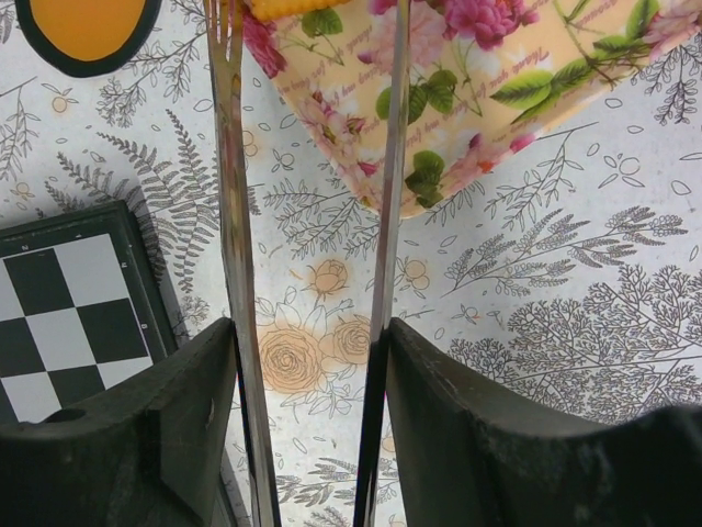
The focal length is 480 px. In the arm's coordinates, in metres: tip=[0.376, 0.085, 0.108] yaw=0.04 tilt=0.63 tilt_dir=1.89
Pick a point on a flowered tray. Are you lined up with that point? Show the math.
Flowered tray: at (514, 60)
Spot straight below the gripper: (350, 252)
Offset right in the picture ≈ 0.071 m
Offset up in the picture ≈ 0.089 m
Picture right, in the arm's axes = (cos(yaw), sin(yaw)) = (cos(0.04), sin(0.04)) = (0.999, 0.040)
Picture up, in the arm's axes = (-sin(yaw), cos(yaw)) = (-0.040, 0.999)
Move = offset right * picture right + offset up * picture up = 0.071 * (0.999, 0.040) + 0.089 * (-0.040, 0.999) = (0.067, 0.092) m
Target = tip + move = (0.376, 0.085) + (0.067, 0.092) = (0.443, 0.177) m
Length of the move = sqrt(0.067^2 + 0.092^2) = 0.114 m
Lined up (within 0.02 m)? 0.114 >= 0.02, so no
